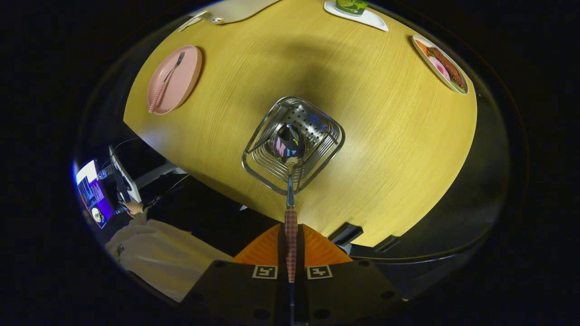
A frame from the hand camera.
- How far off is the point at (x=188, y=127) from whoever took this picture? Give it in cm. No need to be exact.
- about 24cm
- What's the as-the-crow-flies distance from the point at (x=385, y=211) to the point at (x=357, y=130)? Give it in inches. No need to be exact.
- about 8in
